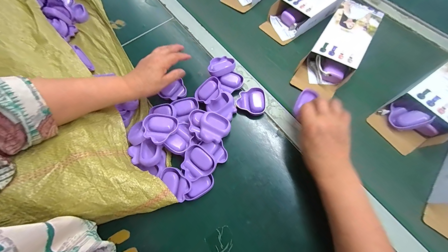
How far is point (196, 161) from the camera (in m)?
0.344
